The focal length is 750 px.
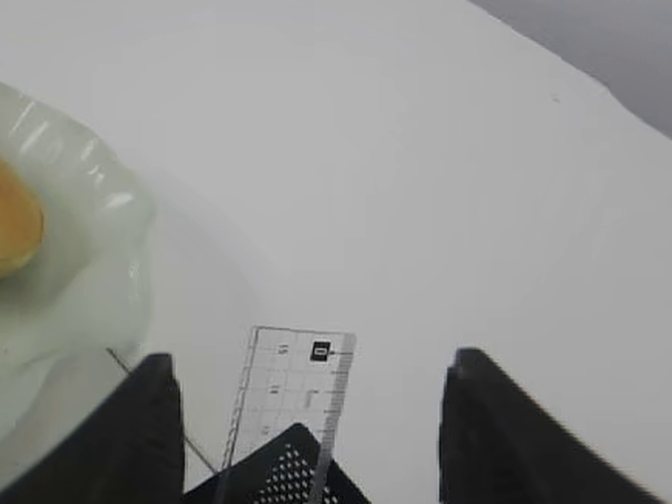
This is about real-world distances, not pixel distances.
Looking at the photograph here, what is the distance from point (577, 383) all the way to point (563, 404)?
0.022 meters

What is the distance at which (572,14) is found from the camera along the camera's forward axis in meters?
0.847

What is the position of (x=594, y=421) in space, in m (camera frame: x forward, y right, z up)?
(0.398, 0.132, -0.086)

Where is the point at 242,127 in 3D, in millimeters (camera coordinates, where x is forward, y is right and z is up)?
(501, -63, 84)

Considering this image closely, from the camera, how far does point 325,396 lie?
0.625ft

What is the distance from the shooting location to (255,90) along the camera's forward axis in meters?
0.543

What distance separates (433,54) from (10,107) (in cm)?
43.1

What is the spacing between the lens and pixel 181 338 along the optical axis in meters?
0.350

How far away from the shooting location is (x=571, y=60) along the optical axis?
867 millimetres

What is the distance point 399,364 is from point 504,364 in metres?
0.063

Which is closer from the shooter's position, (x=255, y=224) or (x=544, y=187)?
(x=255, y=224)

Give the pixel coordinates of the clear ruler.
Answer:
(276,427)

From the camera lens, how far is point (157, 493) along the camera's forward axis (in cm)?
10.0

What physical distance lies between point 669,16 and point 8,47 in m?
0.643

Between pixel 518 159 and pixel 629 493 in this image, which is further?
pixel 518 159

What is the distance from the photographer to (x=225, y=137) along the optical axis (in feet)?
1.592

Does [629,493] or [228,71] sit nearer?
[629,493]

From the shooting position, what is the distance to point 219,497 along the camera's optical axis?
0.590ft
